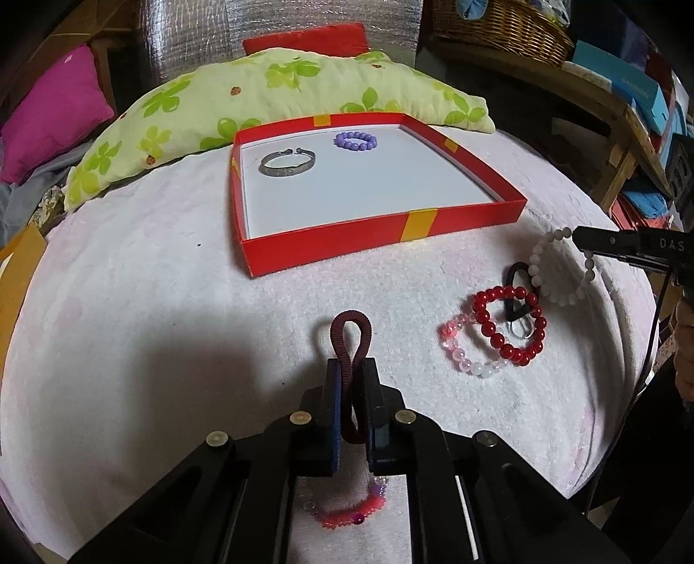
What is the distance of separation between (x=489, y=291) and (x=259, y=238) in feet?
0.507

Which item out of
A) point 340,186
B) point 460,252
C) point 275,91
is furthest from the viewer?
point 275,91

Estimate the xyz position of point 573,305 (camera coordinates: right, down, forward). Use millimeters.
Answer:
(201, 7, 173)

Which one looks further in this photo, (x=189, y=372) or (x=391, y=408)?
(x=189, y=372)

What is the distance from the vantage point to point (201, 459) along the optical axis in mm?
57

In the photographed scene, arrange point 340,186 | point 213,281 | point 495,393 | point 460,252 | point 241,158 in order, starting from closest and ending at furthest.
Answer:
point 495,393
point 213,281
point 460,252
point 340,186
point 241,158

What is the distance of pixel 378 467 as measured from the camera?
6.7cm

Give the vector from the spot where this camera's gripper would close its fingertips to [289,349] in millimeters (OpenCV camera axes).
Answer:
(-32, -5, 18)

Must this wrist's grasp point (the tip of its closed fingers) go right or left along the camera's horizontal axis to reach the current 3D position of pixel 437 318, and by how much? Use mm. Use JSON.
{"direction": "right", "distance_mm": 58}

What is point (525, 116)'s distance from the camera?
2.103ft

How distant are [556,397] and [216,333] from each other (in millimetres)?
230

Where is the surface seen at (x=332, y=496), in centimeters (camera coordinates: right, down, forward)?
(-0.7, 9.8, 10.4)

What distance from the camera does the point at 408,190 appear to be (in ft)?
0.794

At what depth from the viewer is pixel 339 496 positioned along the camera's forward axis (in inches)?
4.12

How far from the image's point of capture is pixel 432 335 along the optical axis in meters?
0.155

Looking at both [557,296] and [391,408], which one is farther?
[557,296]

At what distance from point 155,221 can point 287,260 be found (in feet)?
0.573

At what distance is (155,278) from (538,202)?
0.449 metres

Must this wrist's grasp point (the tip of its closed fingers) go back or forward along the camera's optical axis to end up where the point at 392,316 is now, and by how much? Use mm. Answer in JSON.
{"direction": "forward", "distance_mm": 32}

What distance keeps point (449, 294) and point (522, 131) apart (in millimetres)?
977

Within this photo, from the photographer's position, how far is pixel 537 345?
144 millimetres

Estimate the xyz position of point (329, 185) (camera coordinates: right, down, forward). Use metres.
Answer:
(-0.017, -0.109, 0.241)

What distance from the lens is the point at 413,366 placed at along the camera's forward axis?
14.4 cm

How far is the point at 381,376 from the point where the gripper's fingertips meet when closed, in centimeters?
2.4

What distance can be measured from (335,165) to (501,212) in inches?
7.07

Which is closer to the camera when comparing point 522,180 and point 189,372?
point 189,372

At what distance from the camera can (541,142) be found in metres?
0.618
